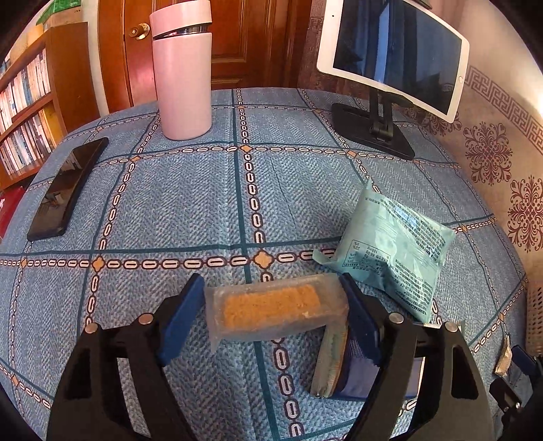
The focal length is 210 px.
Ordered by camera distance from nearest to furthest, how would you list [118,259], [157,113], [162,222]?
[118,259] → [162,222] → [157,113]

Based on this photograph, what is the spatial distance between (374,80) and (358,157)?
4.40 inches

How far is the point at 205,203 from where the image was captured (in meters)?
0.160

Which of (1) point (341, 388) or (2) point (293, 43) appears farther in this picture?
(2) point (293, 43)

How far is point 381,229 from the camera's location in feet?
0.364

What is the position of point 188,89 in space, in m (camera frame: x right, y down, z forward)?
(-0.085, -0.140, 0.175)

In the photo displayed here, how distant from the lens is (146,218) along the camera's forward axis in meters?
0.144

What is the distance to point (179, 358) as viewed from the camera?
0.297 feet

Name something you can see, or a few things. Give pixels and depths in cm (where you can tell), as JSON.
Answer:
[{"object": "teal packet", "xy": [389, 244], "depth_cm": 10.9}, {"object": "clear-wrapped biscuit bar", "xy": [271, 310]}, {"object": "blue checked tablecloth", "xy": [189, 203], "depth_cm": 15.9}]

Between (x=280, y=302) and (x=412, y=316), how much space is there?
0.325 feet

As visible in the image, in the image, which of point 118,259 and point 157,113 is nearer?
point 118,259

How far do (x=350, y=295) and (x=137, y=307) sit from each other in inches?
4.90

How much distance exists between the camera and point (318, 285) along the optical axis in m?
0.110

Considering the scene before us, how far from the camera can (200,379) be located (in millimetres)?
84

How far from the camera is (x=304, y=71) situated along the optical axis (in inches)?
20.47

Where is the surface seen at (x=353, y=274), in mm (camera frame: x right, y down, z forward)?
(53, 33, 123)

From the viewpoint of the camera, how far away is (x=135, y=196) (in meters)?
0.157

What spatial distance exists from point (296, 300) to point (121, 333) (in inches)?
3.42
